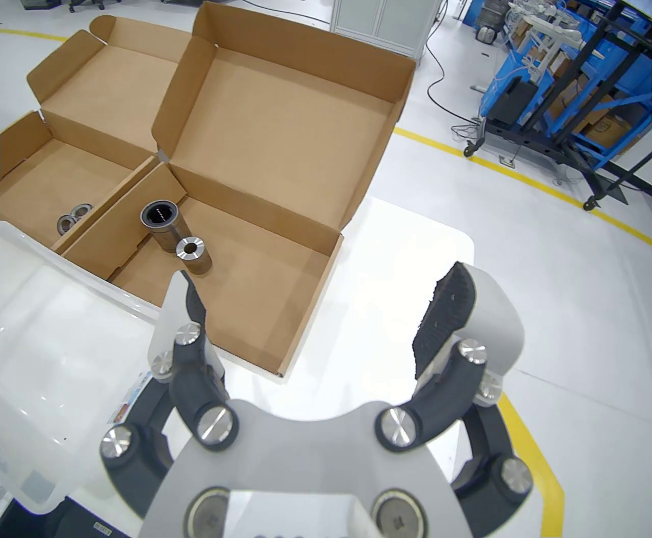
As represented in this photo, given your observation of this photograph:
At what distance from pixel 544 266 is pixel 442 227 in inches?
49.23

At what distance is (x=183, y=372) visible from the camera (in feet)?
0.237

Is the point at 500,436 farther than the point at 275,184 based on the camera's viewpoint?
No

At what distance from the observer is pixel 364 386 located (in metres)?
0.325

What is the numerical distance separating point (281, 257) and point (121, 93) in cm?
44.4

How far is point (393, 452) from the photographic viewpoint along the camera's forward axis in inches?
2.05

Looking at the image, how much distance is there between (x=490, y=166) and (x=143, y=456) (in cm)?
213.6

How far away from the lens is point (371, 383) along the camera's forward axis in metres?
0.328

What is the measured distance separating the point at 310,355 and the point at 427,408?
295mm

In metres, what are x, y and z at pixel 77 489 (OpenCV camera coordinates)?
(-0.271, 0.266, 0.236)

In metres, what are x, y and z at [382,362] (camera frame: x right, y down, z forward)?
(0.093, 0.152, 0.343)

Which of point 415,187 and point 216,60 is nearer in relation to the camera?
point 216,60

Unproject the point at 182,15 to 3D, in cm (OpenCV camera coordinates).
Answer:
(-135.2, -243.4, 226.9)

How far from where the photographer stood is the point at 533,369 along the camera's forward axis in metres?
0.950

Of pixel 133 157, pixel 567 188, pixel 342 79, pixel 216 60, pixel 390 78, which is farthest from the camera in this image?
pixel 567 188

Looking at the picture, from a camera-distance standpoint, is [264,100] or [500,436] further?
[264,100]

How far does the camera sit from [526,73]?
157.4 centimetres

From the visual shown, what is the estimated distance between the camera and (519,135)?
5.355 ft

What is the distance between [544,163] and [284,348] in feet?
8.136

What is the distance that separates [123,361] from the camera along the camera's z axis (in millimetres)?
309

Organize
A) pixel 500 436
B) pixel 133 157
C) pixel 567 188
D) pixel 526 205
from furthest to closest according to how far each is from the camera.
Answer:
pixel 567 188 > pixel 526 205 > pixel 133 157 > pixel 500 436

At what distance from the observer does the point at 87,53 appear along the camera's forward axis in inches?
18.13

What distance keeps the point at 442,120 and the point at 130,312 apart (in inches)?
90.90
